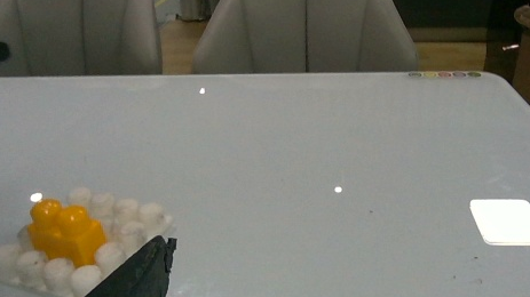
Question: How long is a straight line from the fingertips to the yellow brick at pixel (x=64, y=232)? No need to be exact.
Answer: I'd put it at 399 millimeters.

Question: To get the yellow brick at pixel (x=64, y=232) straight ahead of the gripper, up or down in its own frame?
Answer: The gripper should go down.

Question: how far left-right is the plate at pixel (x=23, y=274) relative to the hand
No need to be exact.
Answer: Maybe 268 millimeters left.

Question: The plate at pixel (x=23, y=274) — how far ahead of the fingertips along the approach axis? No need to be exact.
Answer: Estimated 222 millimeters.

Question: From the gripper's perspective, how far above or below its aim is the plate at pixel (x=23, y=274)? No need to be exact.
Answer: That's 249 millimeters down, gripper frame.

